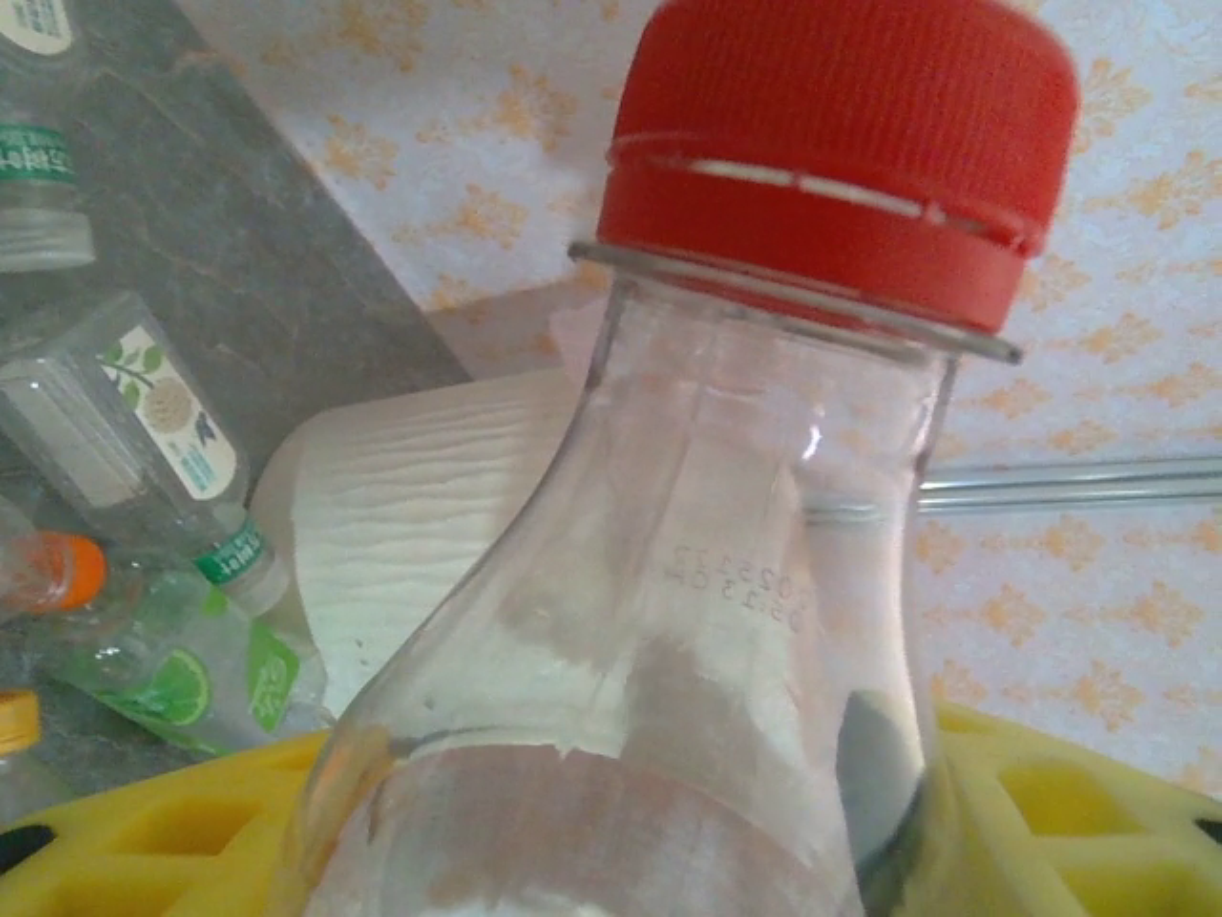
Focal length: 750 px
[INFO] distance from the red cap @ (927, 104) to the white label @ (197, 449): 33.1 centimetres
[INFO] width across the white label @ (197, 449): 2.6 centimetres
[INFO] true length of the white label @ (197, 449): 7.5 centimetres
